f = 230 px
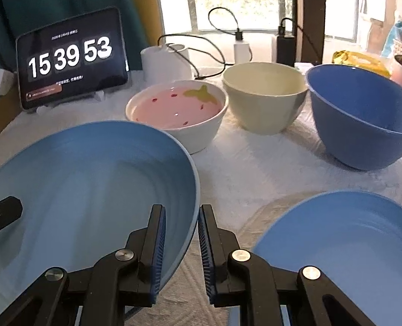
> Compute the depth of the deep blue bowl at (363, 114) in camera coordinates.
26.6 cm.
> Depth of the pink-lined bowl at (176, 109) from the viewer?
30.5 cm.
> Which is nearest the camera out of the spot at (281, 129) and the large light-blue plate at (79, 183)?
The large light-blue plate at (79, 183).
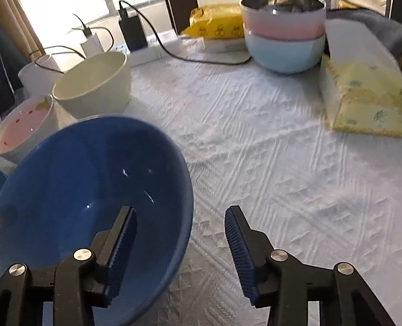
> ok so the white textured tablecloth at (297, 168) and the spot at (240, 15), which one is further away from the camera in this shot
The spot at (240, 15).
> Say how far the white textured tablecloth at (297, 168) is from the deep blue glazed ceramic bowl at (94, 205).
19.5 cm.
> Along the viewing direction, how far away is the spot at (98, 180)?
19.4 cm.
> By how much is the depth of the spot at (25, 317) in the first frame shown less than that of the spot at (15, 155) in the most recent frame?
18.0 cm.
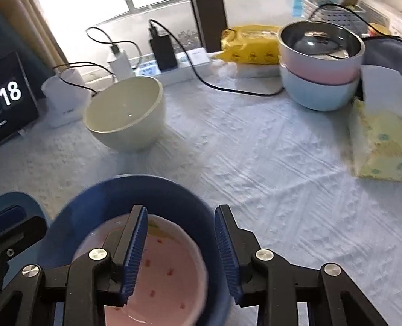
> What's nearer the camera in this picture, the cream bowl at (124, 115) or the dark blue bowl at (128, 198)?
The dark blue bowl.
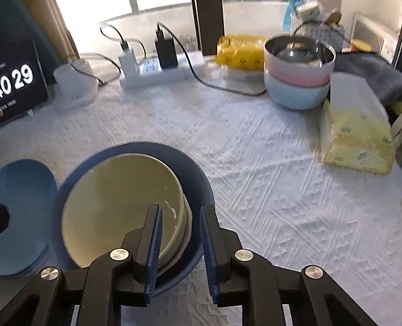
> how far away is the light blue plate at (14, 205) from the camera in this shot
28.2 cm.
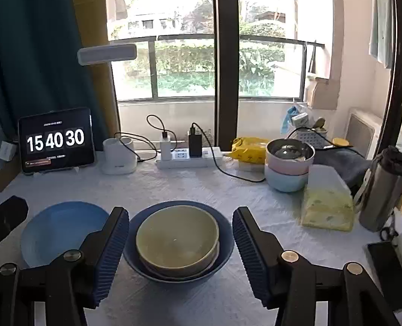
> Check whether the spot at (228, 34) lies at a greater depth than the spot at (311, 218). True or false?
True.
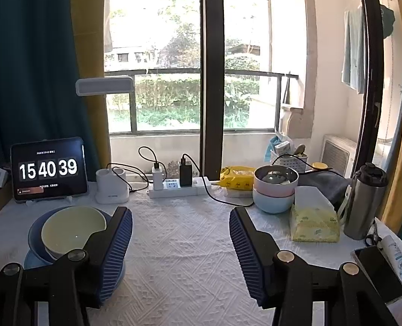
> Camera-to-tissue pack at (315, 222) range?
46.6 cm.
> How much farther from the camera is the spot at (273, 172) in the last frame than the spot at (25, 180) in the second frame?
45.3 cm.
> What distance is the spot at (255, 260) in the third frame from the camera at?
7.9 cm.
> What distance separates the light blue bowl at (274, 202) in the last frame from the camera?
54.6 cm.
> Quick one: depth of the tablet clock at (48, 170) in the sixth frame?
58.4 cm.
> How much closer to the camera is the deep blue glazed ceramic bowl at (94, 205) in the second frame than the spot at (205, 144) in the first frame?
6.8 cm.
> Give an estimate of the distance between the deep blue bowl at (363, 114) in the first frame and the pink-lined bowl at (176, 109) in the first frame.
27.1 cm.
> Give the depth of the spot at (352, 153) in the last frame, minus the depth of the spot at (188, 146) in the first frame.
167.7 cm.
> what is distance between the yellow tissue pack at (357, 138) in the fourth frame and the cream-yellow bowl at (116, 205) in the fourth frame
30.6 cm.
